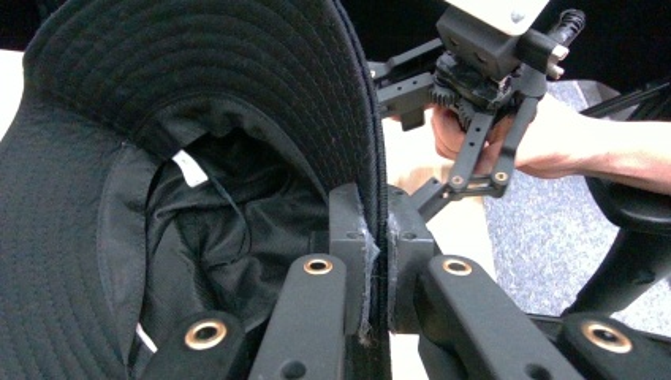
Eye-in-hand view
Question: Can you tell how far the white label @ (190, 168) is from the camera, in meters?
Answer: 0.276 meters.

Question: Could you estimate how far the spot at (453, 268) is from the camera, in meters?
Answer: 0.073 meters.

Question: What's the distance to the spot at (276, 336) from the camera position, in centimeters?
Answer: 5.3 centimeters.

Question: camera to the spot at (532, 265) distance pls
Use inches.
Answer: 40.6 inches.

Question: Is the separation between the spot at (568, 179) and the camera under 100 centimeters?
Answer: No.

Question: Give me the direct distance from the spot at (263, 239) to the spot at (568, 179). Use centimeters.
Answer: 134.2 centimeters.

